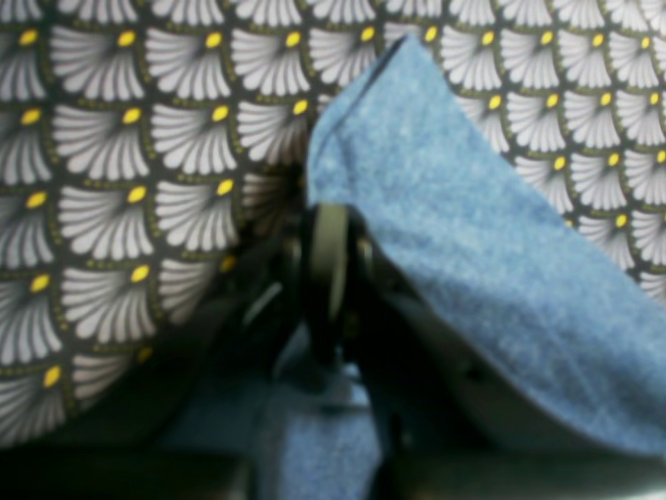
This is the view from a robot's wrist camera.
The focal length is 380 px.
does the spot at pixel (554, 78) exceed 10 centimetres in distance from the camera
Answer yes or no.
Yes.

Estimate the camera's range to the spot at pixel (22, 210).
It's roughly 11.4 centimetres from the lens.

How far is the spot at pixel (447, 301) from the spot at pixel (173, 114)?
My estimate is 11.5 centimetres.

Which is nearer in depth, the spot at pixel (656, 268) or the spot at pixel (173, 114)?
The nearer one is the spot at pixel (173, 114).

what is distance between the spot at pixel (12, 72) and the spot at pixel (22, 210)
Roughly 4.5 centimetres.

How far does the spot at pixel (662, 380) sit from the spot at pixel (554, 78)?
Best guess: 12.9 centimetres.

